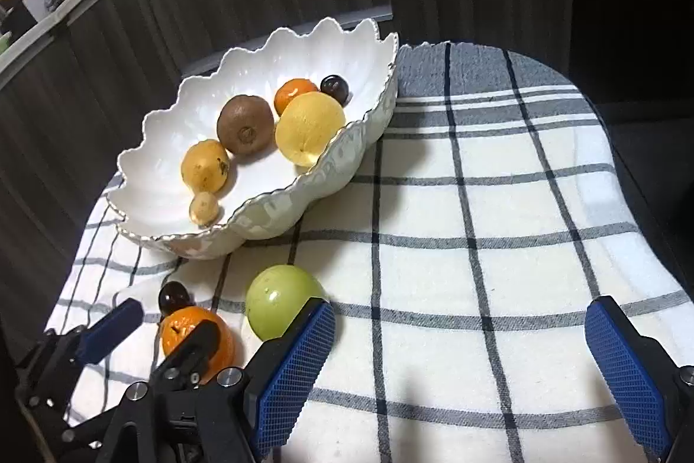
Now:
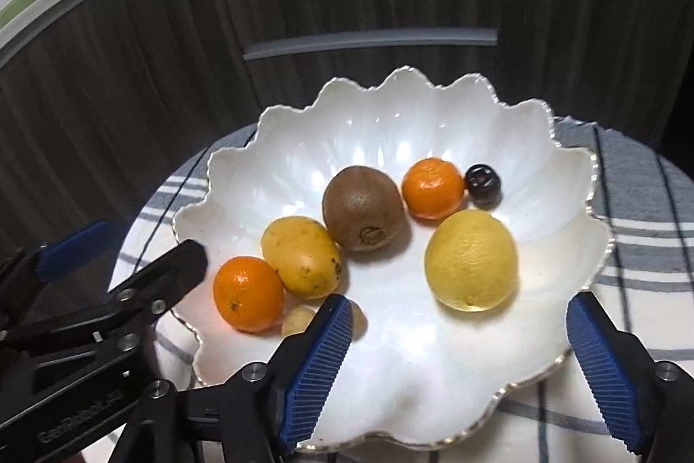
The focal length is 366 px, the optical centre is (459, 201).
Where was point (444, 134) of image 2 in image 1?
[312, 66]
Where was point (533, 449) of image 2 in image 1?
[366, 266]
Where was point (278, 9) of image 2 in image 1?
[203, 29]
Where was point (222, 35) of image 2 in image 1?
[160, 62]
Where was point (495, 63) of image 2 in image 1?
hidden
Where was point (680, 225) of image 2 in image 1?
[519, 90]
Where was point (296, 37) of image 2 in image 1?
[222, 50]
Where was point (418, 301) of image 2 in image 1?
[283, 175]
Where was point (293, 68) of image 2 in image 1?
hidden
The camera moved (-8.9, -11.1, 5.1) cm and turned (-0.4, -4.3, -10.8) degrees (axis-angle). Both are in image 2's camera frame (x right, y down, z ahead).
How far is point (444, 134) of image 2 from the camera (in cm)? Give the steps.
In image 1: (312, 66)
Lens distortion: too large to triangulate
Depth by eye: about 30.3 cm
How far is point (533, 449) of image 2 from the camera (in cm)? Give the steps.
In image 1: (366, 266)
Lens distortion: too large to triangulate
Depth by eye: about 16.8 cm
